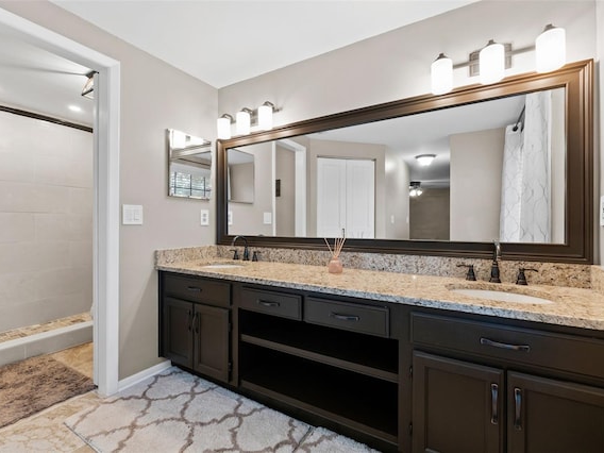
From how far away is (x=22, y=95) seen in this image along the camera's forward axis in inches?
103

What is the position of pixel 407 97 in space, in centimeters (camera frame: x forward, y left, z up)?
(185, -65, 80)

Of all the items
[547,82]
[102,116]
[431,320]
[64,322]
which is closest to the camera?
[431,320]

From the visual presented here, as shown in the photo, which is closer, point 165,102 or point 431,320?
point 431,320

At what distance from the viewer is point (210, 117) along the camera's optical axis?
264cm

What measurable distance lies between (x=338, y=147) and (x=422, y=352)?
56.7 inches

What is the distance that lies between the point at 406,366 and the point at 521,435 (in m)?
0.43

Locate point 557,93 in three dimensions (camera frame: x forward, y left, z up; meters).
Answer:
(1.47, -1.27, 0.66)

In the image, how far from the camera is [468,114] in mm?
1706

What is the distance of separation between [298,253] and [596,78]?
74.5 inches

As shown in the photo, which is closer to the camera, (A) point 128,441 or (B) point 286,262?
(A) point 128,441

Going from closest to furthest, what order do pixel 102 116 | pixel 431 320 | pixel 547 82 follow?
pixel 431 320 < pixel 547 82 < pixel 102 116

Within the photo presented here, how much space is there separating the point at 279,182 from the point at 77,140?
241 centimetres

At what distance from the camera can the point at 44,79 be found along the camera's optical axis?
7.75 feet

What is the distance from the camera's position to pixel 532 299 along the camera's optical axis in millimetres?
1376

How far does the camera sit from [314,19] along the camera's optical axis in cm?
182

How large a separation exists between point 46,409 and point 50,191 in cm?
214

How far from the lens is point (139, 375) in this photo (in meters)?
2.10

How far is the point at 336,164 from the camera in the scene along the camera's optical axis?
7.13 feet

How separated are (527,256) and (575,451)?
2.78 ft

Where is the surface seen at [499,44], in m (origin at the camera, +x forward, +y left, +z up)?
(1.54, -1.02, 0.94)

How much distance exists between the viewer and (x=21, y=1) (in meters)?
1.57

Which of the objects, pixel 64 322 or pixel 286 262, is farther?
pixel 64 322
